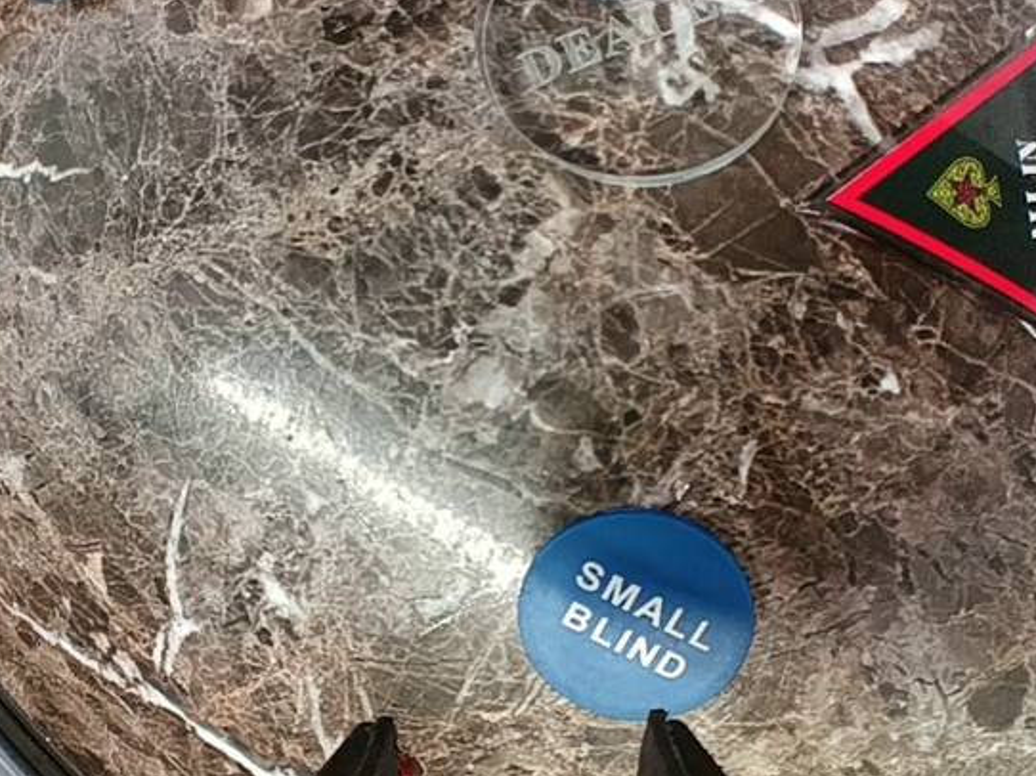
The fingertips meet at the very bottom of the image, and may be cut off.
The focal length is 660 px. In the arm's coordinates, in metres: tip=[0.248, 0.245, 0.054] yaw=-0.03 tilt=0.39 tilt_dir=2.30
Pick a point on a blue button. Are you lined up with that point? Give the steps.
Blue button: at (635, 601)
Where the gripper would land: (571, 640)
Gap right in the image ~ 0.013 m
Gap up in the image ~ 0.010 m
Image right, in the arm's axes = (cos(yaw), sin(yaw)) = (cos(-0.03), sin(-0.03)) = (1.000, -0.030)
Image up, in the arm's axes = (-sin(yaw), cos(yaw)) = (0.030, 1.000)
Move = gap right * image right + gap up * image up = 0.013 * (1.000, -0.030) + 0.010 * (0.030, 1.000) = (0.013, 0.010) m
Goal = tip + move = (0.248, 0.245) + (0.013, 0.010) = (0.261, 0.255) m
Length of the move = sqrt(0.013**2 + 0.010**2) = 0.016 m
Lined up (within 0.02 m)? 0.016 < 0.02, so yes
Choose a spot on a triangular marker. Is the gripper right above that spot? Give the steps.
Triangular marker: at (987, 194)
Where the gripper would land: (571, 640)
Gap right in the image ~ 0.074 m
Gap up in the image ~ 0.090 m
Image right, in the arm's axes = (cos(yaw), sin(yaw)) = (cos(-0.03), sin(-0.03)) = (1.000, -0.030)
Image up, in the arm's axes = (-sin(yaw), cos(yaw)) = (0.030, 1.000)
Move = gap right * image right + gap up * image up = 0.074 * (1.000, -0.030) + 0.090 * (0.030, 1.000) = (0.077, 0.088) m
Goal = tip + move = (0.248, 0.245) + (0.077, 0.088) = (0.325, 0.333) m
Length of the move = sqrt(0.077**2 + 0.088**2) = 0.117 m
Lined up (within 0.02 m)? 0.117 >= 0.02, so no
